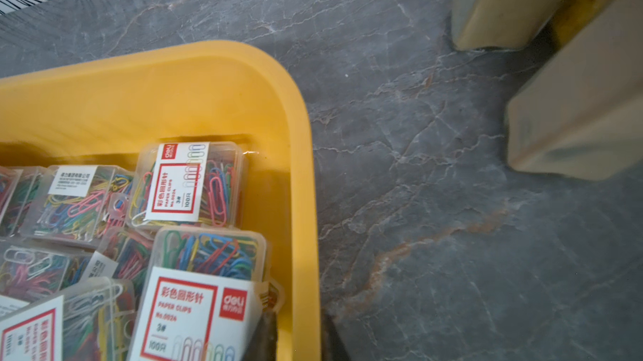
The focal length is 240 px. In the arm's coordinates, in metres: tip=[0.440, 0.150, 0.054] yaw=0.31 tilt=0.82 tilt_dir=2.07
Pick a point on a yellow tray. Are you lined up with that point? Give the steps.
Yellow tray: at (300, 195)
Spot straight below the gripper: (311, 308)
Error right in the picture ≈ 0.008 m (measured parallel to the ground, though from here the point appears left of the landing spot)
Error up in the picture ≈ 0.038 m
Picture right, in the arm's axes = (cos(yaw), sin(yaw)) = (cos(0.31), sin(0.31)) = (0.952, 0.305)
Picture up, in the arm's axes = (-sin(yaw), cos(yaw)) = (-0.305, 0.952)
Move = error right × picture right + error up × picture up = 0.008 × (0.952, 0.305) + 0.038 × (-0.305, 0.952) = (-0.004, 0.039) m
Goal = tip + move = (0.440, 0.150) + (-0.004, 0.039) = (0.436, 0.189) m
Distance to move = √((-0.004)² + 0.039²) = 0.039 m
Lined up (within 0.02 m)? 0.039 ≥ 0.02, so no
